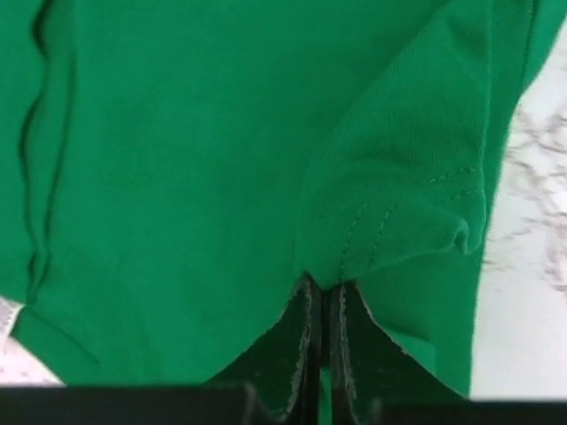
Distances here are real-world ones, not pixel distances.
The segment joining pixel (x=526, y=80) and pixel (x=348, y=176) has a length of 5.9 centimeters.
The distance from the camera to pixel (x=20, y=361) is 29.9 centimeters.
The depth of pixel (x=127, y=125) is 23.0 centimeters.
Of pixel (x=43, y=122) and pixel (x=348, y=176), the more remote from the camera is pixel (x=43, y=122).
The camera is separated from pixel (x=526, y=80) by 15.7 centimeters.
